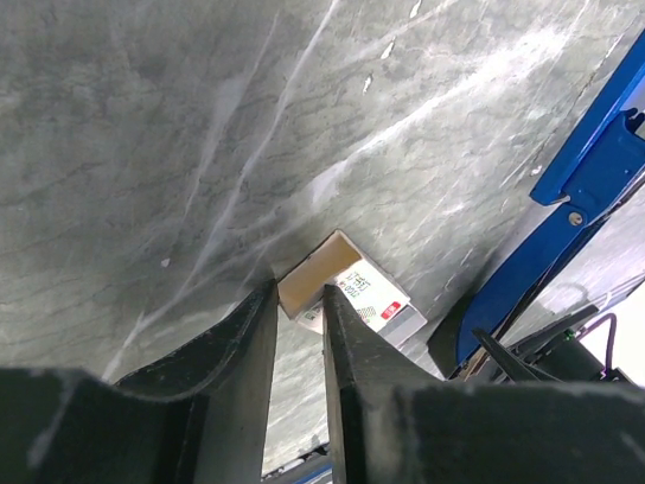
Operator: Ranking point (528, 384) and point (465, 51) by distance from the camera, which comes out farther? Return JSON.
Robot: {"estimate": "point (465, 51)"}
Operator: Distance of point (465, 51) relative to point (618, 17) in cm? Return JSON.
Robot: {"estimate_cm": 7.1}
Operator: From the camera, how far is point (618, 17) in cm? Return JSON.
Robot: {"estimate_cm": 15.3}
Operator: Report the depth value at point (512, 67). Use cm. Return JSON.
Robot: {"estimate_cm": 14.0}
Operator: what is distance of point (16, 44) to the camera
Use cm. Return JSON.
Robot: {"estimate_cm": 6.8}
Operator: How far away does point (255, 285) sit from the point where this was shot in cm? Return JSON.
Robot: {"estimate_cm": 14.8}
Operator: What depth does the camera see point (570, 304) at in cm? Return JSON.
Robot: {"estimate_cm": 52.5}
